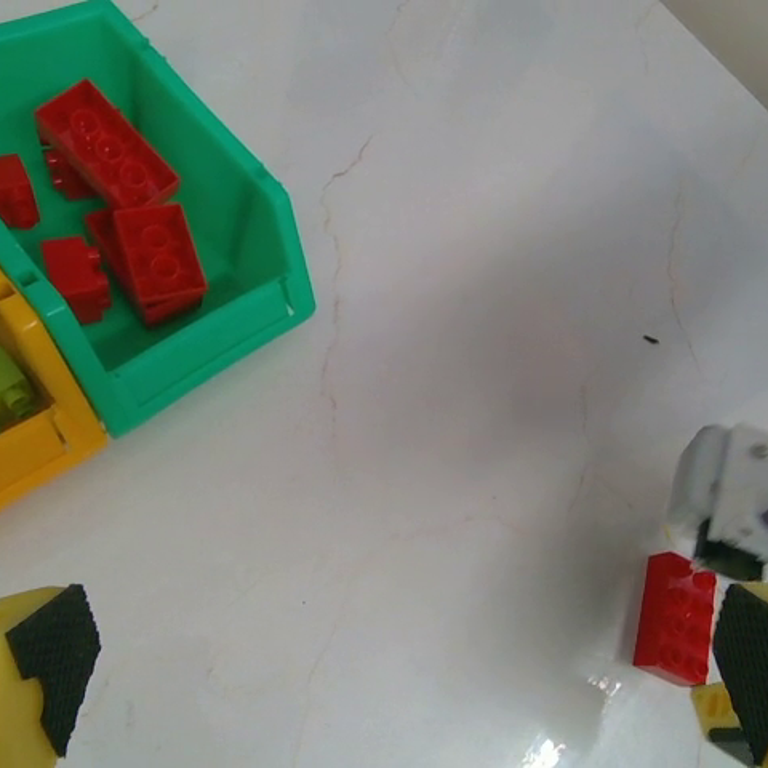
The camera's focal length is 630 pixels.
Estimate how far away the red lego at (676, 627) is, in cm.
33.3
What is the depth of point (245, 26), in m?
0.439
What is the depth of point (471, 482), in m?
0.352
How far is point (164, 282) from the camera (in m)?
0.296
